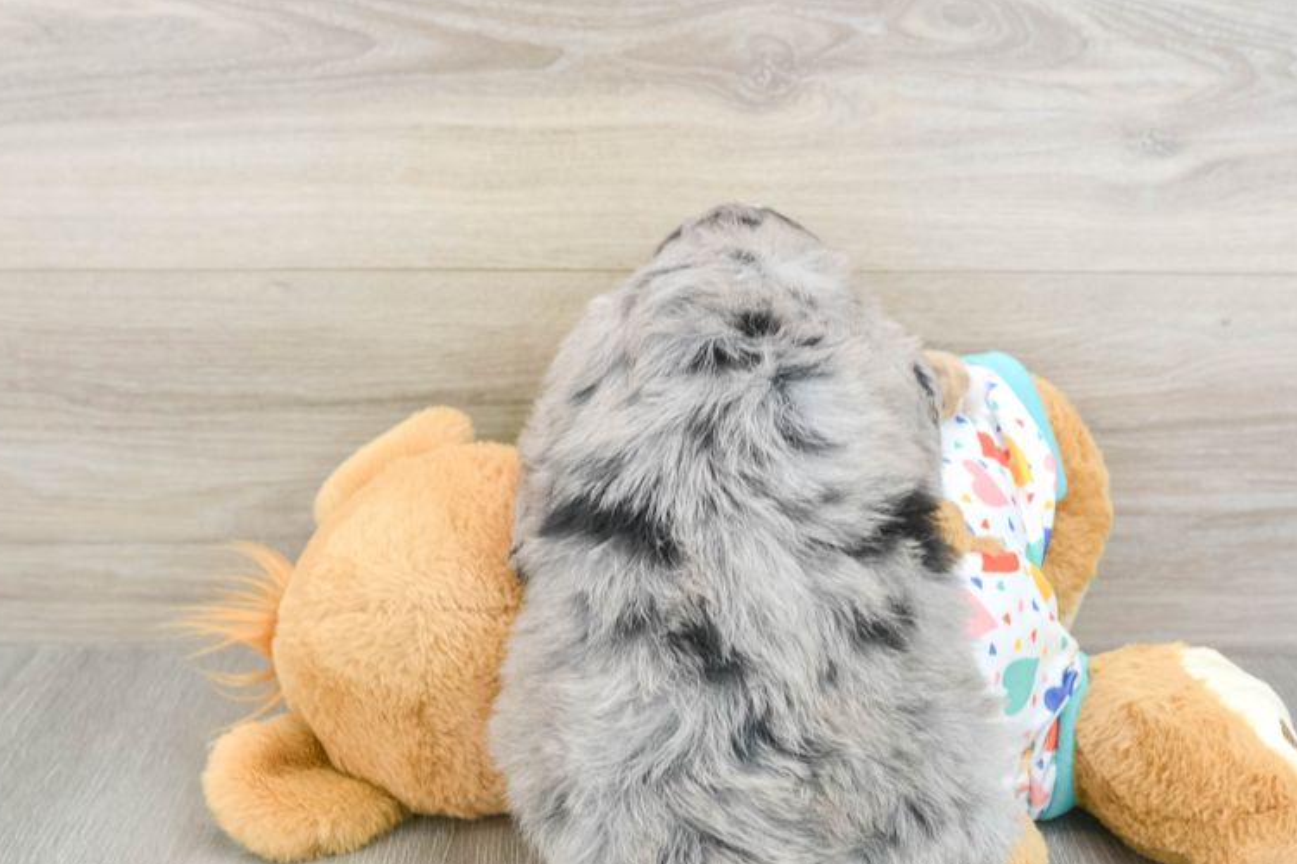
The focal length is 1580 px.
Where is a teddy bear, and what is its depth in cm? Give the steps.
Location: (453, 610)
Edges: (194, 628), (1282, 705)
Size in pixels = √((1282 - 194)² + (705 - 628)²) = 1091 px
Actual size ≈ 42.6 cm
Distance = focal length · actual size / size in pixels = 1580 · 42.6 / 1091 = 61.7 cm
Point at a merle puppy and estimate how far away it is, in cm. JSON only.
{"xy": [755, 662], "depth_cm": 49.5}
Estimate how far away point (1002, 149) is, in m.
0.67
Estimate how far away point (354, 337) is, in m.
0.70
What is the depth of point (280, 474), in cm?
73.4
